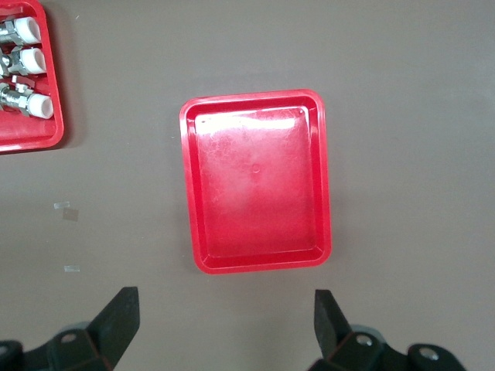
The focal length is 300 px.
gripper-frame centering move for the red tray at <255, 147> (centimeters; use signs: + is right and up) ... +3, +9
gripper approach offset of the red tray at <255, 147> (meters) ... 0.42
